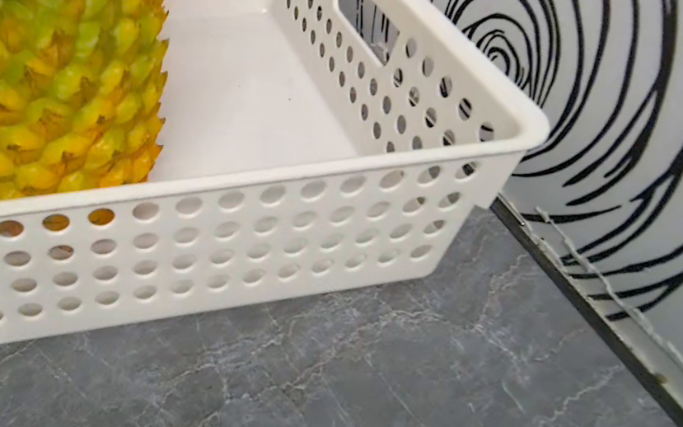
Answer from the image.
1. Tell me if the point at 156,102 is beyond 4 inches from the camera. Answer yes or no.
yes
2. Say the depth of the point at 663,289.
332 millimeters
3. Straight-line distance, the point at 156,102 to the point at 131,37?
35 millimeters
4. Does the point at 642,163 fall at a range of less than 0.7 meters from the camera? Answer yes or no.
yes
